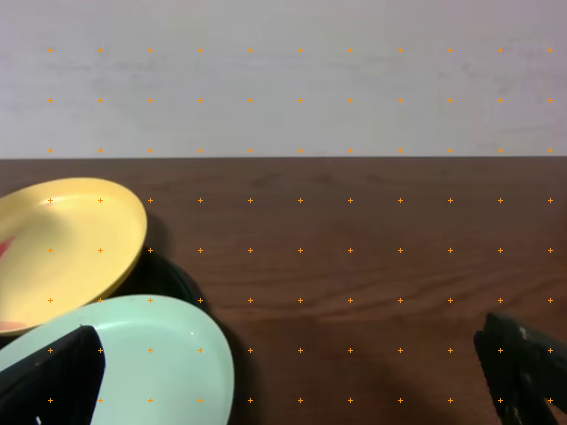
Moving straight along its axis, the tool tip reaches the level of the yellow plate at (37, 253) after 236mm.
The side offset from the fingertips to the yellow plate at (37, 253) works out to 230mm left.
